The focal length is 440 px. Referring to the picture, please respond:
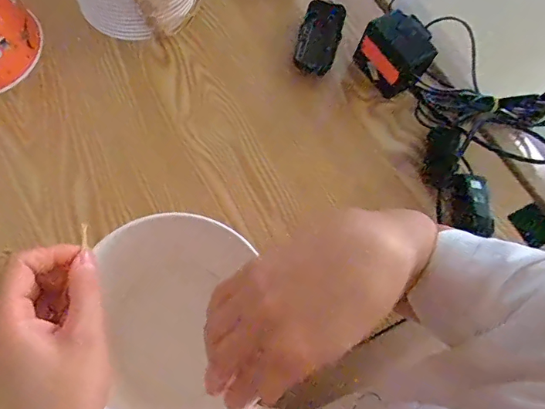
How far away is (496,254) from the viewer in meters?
0.361

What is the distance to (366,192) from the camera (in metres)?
0.547

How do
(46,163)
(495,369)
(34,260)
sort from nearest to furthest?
(34,260), (495,369), (46,163)

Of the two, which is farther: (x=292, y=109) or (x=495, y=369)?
(x=292, y=109)

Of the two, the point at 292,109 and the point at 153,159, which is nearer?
the point at 153,159

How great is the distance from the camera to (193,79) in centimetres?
55.4

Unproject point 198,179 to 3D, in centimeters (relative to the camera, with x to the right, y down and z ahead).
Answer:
(-9.1, -3.1, 51.4)

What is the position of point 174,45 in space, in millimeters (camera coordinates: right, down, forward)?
(-134, -217, 566)

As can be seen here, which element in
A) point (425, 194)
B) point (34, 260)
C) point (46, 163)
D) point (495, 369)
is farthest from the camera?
point (425, 194)

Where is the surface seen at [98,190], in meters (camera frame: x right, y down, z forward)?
(-0.204, -0.017, 0.485)

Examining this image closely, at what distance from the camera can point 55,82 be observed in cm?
51.8

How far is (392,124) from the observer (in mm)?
567

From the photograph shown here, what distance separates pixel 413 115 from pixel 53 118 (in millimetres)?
447

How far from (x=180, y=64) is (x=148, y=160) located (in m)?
0.146

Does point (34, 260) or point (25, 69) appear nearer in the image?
point (34, 260)

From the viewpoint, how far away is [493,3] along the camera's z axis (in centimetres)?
54.7

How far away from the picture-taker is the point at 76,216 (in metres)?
0.471

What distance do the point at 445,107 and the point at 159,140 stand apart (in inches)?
14.27

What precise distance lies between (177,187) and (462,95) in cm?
36.8

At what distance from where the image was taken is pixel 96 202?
0.481m

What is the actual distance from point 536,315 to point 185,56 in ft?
1.533

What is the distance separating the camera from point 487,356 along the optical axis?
318mm

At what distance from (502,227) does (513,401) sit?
1.008 ft
